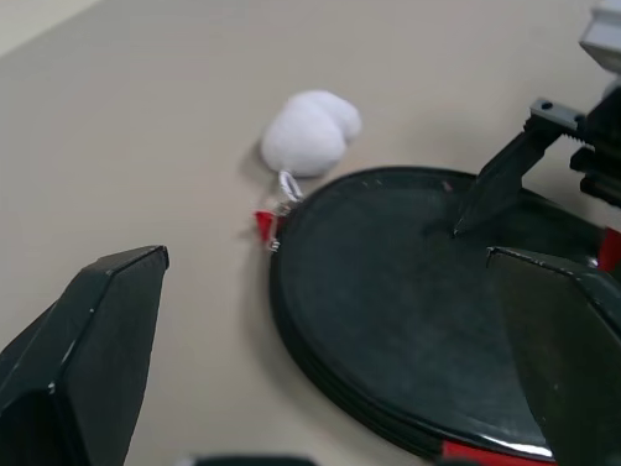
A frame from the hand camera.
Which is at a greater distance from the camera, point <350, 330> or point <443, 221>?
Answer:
point <443, 221>
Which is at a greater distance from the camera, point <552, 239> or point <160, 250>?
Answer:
point <552, 239>
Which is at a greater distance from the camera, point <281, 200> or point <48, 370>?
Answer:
point <281, 200>
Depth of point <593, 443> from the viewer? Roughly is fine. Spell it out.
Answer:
seven centimetres
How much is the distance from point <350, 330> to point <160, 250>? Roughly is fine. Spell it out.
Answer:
thirteen centimetres
